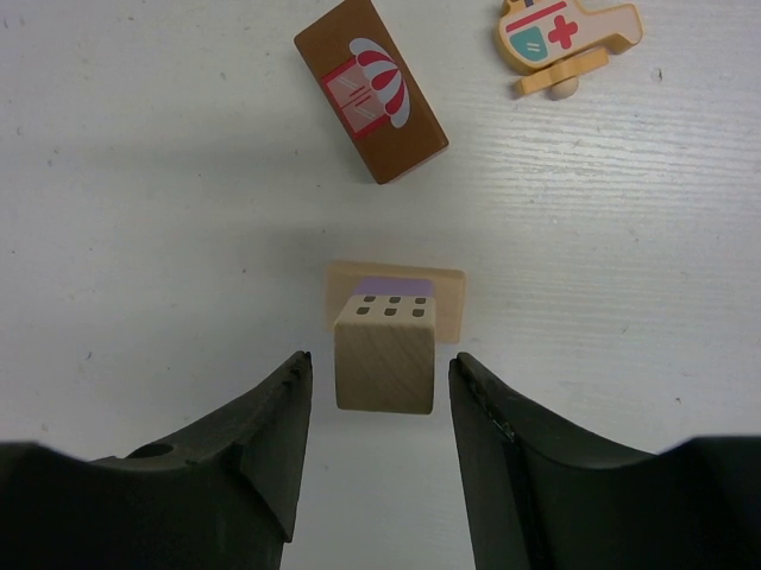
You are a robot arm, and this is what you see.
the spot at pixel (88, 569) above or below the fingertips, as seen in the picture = below
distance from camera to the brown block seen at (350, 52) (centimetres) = 15.9
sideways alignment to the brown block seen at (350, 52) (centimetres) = 1.0 to the left
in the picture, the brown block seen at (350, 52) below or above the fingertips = above
